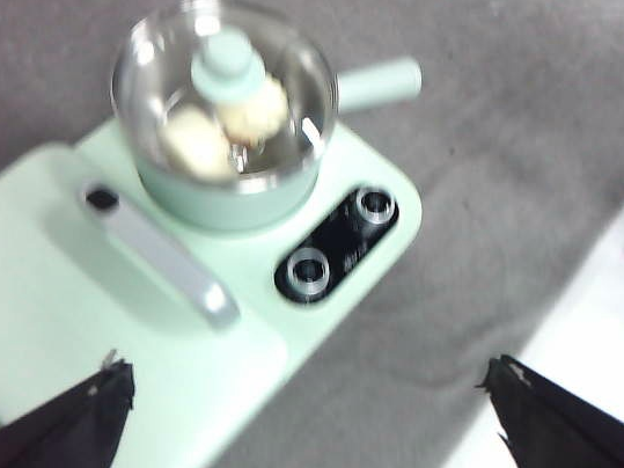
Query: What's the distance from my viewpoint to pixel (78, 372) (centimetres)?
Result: 34.3 centimetres
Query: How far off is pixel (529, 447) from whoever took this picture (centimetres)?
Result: 10.3 centimetres
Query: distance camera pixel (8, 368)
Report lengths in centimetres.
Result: 34.1 centimetres
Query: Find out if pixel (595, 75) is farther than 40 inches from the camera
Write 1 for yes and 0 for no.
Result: 0
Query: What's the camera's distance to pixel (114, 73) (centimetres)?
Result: 36.2 centimetres
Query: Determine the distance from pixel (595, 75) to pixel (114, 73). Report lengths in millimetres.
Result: 538 millimetres
